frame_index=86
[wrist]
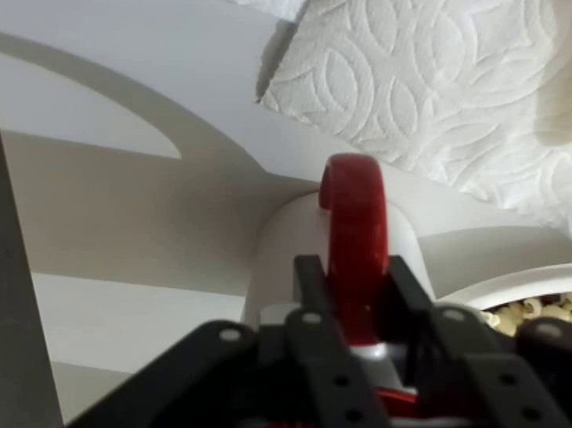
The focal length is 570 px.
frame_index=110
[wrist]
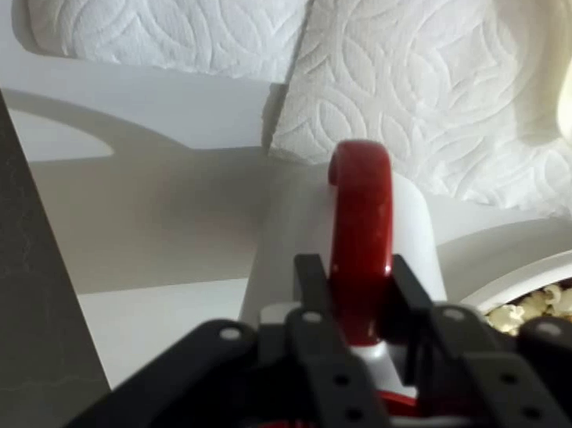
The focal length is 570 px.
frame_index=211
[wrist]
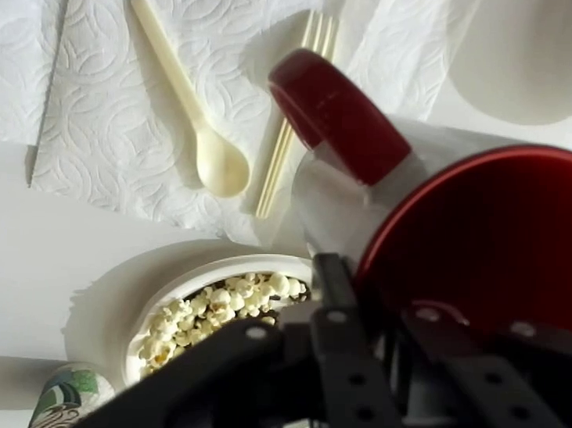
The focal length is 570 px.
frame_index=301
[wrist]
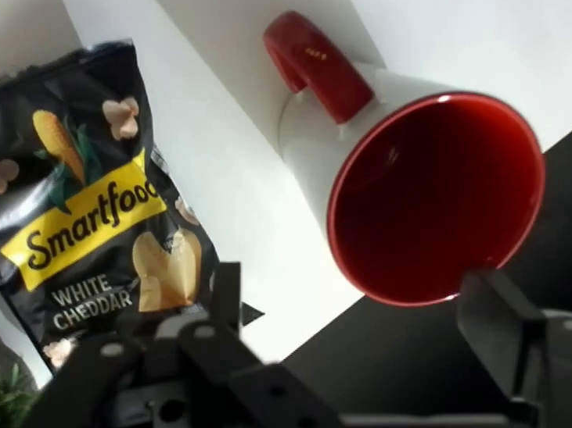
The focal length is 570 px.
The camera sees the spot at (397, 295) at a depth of 0.23 m.
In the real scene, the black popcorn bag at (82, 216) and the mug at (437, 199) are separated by 0.17 m, point to point.
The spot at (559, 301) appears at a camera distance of 0.42 m.
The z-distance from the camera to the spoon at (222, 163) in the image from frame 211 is 0.40 m.
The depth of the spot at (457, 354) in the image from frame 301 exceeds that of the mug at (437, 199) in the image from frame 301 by 0.14 m.
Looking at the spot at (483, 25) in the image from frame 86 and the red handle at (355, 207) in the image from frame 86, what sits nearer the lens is the red handle at (355, 207) in the image from frame 86.
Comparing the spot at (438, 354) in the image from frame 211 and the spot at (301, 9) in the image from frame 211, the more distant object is the spot at (301, 9) in the image from frame 211.
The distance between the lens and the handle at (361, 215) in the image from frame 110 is 0.16 m.
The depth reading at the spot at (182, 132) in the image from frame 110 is 0.24 m.
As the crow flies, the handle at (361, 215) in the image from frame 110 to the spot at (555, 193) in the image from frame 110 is 0.15 m.
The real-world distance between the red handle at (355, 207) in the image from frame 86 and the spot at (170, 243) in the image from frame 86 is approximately 0.13 m.
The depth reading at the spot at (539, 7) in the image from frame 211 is 0.39 m.
